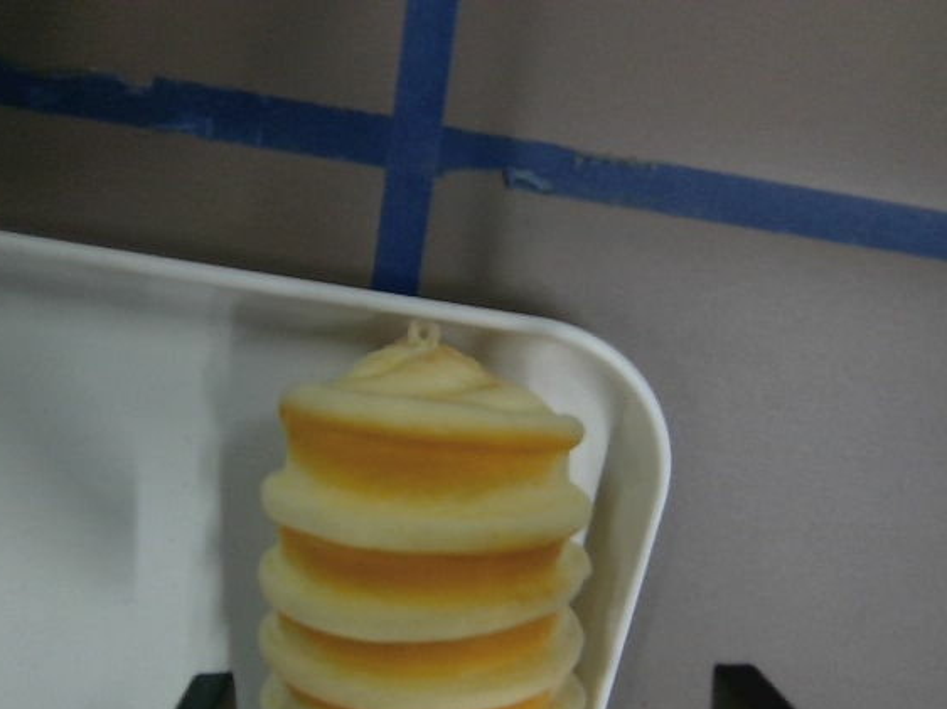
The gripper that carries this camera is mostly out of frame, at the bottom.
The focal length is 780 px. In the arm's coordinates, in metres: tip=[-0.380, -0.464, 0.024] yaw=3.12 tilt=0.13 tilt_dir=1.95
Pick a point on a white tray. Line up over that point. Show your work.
White tray: at (76, 438)
Where the gripper would land: (468, 686)
Offset right in the picture ≈ -0.081 m
Offset up in the picture ≈ 0.048 m
Picture right, in the arm's axes = (cos(yaw), sin(yaw)) = (cos(3.12), sin(3.12)) = (-1.000, 0.022)
Picture up, in the arm's axes = (-sin(yaw), cos(yaw)) = (-0.022, -1.000)
Move = offset right * picture right + offset up * picture up = -0.081 * (-1.000, 0.022) + 0.048 * (-0.022, -1.000) = (0.080, -0.050) m
Goal = tip + move = (-0.380, -0.464) + (0.080, -0.050) = (-0.300, -0.514) m
Length of the move = sqrt(0.080^2 + (-0.050)^2) = 0.094 m
Already lined up (within 0.02 m)? 0.094 >= 0.02, so no
